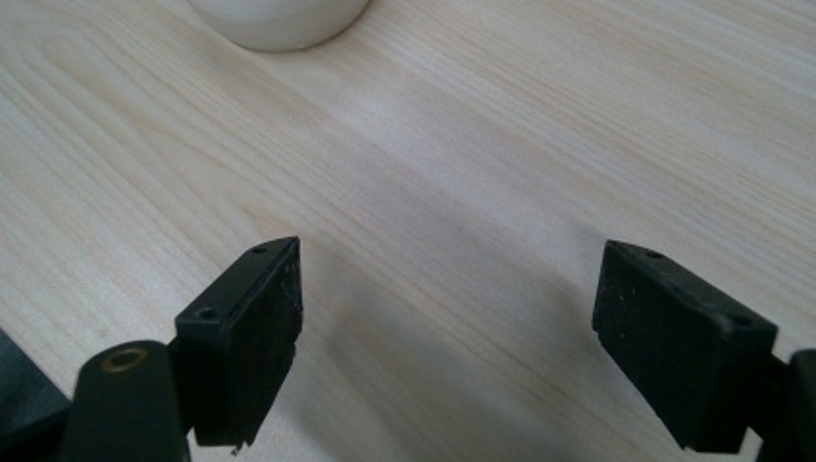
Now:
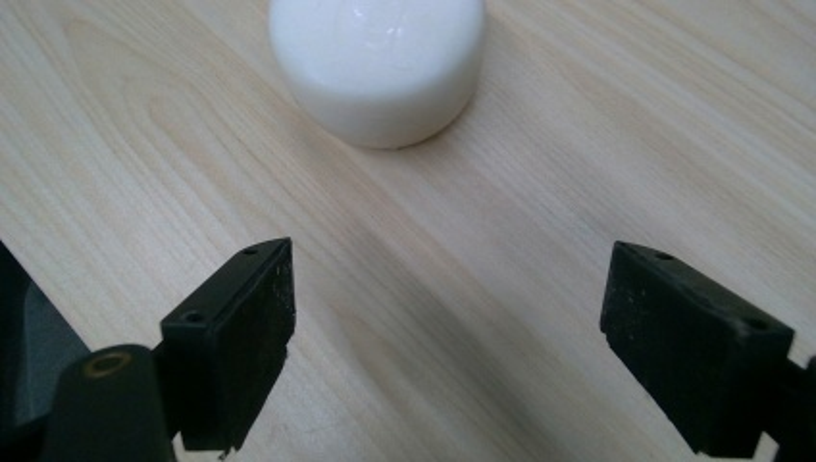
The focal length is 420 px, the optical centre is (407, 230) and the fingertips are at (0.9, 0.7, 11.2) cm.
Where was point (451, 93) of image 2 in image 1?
out of view
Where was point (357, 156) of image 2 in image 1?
[263, 63]
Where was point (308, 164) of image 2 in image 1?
[215, 78]
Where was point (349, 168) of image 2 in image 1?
[259, 76]
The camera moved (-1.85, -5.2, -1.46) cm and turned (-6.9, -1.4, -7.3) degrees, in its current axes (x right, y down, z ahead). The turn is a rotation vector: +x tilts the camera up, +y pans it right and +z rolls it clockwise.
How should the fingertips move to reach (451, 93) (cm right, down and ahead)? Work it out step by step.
Match in image 1: out of view, so can't triangulate
Estimated depth ≈ 12.0 cm
Right of the camera = (x - centre x) * depth / focal length = (451 - 407) * 12.0 / 420 = 1.3 cm
Down from the camera = (y - centre y) * depth / focal length = (93 - 230) * 12.0 / 420 = -3.9 cm
From the fingertips = (right, down, depth) - fingertips = (1.3, -3.9, 12.0) - (0.9, 0.7, 11.2) = (0.4, -4.6, 0.8) cm
Would the fingertips close on that exact spot? no
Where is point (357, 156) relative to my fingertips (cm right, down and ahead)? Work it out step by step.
Match in image 1: (263, 63)
Lens distortion: small
Corrected for the turn = (263, 63) rotated by (6.9, 1.4, 7.3) degrees = (293, -15)
Shift in y = -15 - 156 = -171 px
Pixels from centre = -15 - 230 = -245 px
Depth = (focal length * move down - pixels from centre * move ahead) / shift = (420 * (-5.2) - (-245) * (-1.46)) / (-171) = (-2184 - 357.7) / (-171) = -2541.7 / (-171) = 14.9 cm
Right of the camera = (x - centre x) * depth / focal length = (357 - 407) * 14.9 / 420 = -1.8 cm
Down from the camera = (y - centre y) * depth / focal length = (156 - 230) * 14.9 / 420 = -2.6 cm
From the fingertips = (right, down, depth) - fingertips = (-1.8, -2.6, 14.9) - (0.9, 0.7, 11.2) = (-2.7, -3.3, 3.7) cm
Would the fingertips close on that exact spot? no
